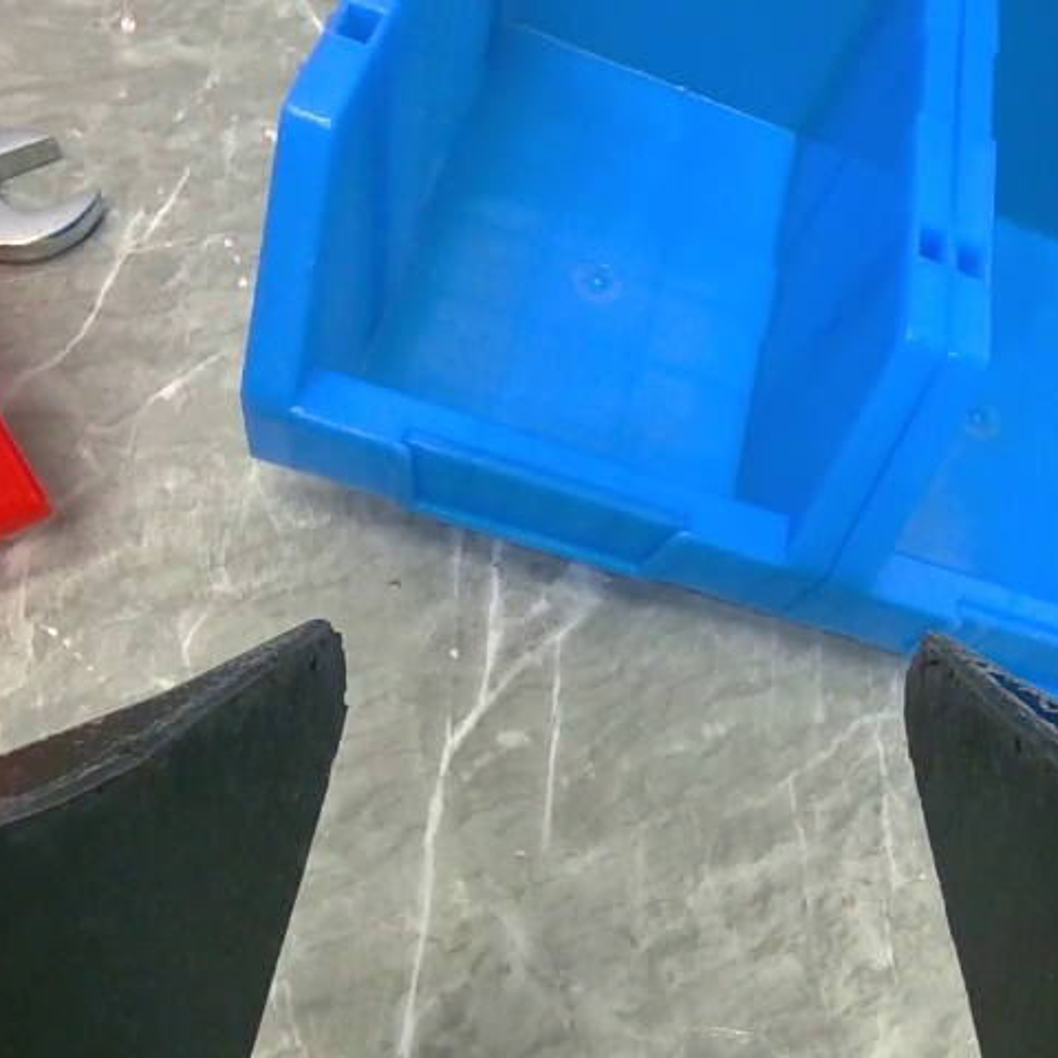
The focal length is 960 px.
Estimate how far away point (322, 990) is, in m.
0.228
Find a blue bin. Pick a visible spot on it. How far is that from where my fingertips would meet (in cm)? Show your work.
Where the fingertips would meet: at (624, 647), depth ~ 14.9 cm
Blue bin: at (622, 292), depth ~ 33.5 cm
Ahead = object depth - fingertip depth = 33.5 - 14.9 = 18.6 cm
Right of the fingertips ~ -0.8 cm
Down from the fingertips ~ -10.3 cm
Total distance = sqrt(ahead**2 + right**2 + down**2) = sqrt(18.6**2 + (-0.8)**2 + (-10.3)**2) = 21.3 cm
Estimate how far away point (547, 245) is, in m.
0.334
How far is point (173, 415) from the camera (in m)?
0.274
